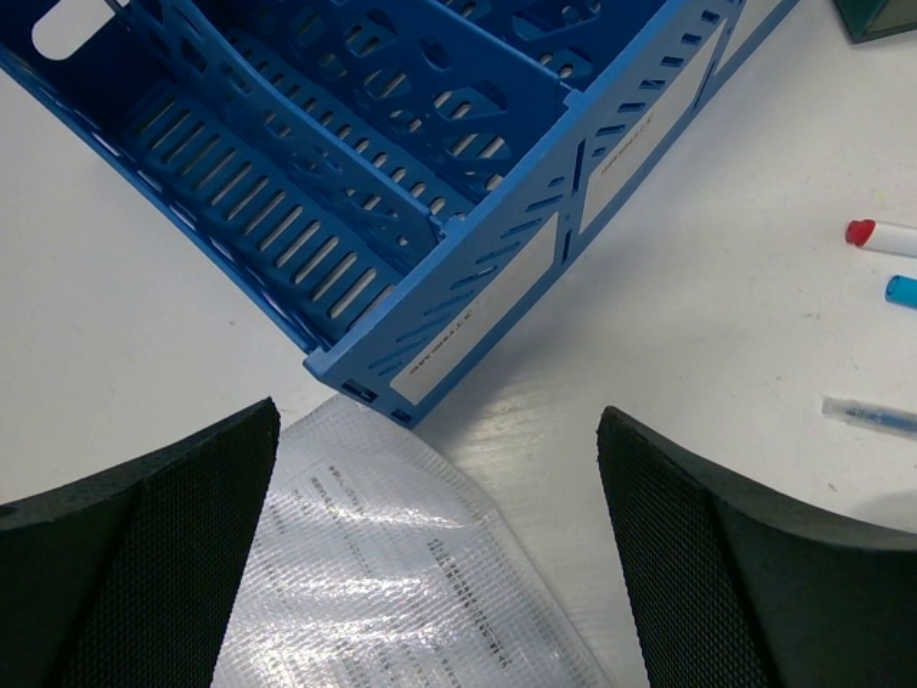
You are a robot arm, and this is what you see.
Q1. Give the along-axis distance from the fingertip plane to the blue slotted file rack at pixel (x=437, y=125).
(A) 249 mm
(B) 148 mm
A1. (B)

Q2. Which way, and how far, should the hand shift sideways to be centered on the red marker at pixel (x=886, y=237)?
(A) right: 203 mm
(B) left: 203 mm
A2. (A)

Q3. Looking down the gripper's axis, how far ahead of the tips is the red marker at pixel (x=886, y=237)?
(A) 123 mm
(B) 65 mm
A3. (A)

